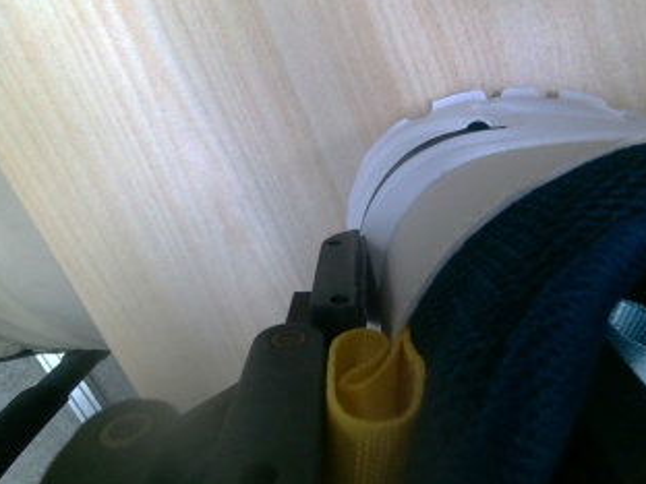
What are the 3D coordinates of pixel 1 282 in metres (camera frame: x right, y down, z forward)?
(-0.179, 0.023, 0.266)

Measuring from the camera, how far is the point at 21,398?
40.9 centimetres

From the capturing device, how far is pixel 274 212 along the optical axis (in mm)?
145

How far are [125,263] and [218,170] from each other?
0.169 ft

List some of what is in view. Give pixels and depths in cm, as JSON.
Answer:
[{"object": "sneaker", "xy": [564, 232], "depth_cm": 5.9}]

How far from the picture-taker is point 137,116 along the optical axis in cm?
14.6

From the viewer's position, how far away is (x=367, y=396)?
0.216 ft

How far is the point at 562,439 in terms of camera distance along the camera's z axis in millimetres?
53

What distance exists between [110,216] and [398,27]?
112mm

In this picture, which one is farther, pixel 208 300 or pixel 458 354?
pixel 208 300

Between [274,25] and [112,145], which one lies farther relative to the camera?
[112,145]

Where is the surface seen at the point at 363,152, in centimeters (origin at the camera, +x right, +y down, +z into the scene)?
(1.2, -2.7, 13.2)

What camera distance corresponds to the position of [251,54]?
132mm

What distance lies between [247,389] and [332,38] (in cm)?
9.9

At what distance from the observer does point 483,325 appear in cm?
5.9

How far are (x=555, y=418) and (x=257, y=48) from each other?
0.391 ft

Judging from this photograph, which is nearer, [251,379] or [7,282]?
[251,379]

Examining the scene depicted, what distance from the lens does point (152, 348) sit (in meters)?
0.175
